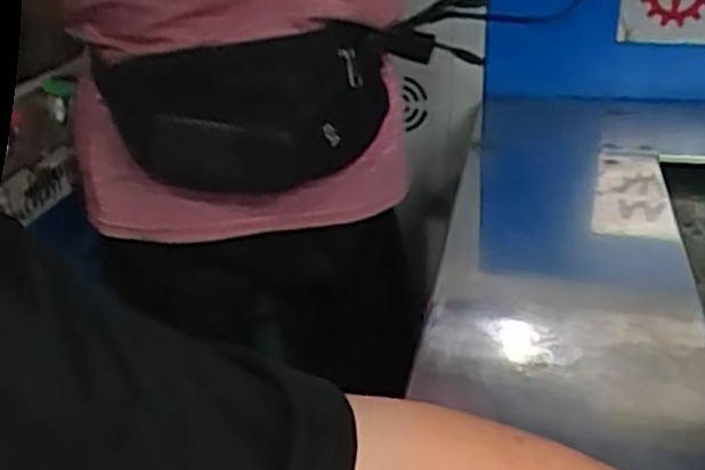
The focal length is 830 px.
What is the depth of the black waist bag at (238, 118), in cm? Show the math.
Edge pixels: (114, 126), (387, 91)
Real size ~ 26.2 cm
Apparent size = sqrt((387 - 114)**2 + (126 - 91)**2) = 275 px
Distance = focal length * real size / apparent size = 830 * 26.2 / 275 = 79.1 cm
